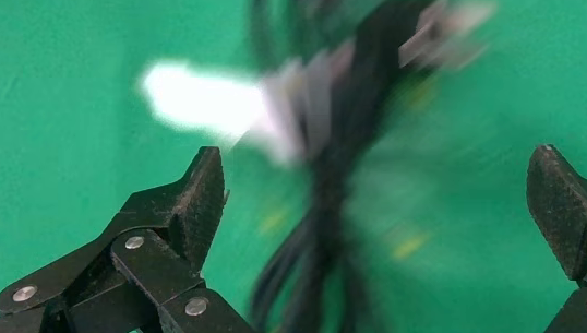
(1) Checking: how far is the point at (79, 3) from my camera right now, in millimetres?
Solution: 252
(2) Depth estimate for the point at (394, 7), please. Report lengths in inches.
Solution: 7.9
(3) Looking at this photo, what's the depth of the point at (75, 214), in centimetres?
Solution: 26.8
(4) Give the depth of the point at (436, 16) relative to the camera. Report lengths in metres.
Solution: 0.196
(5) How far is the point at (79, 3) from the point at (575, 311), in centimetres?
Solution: 25.9
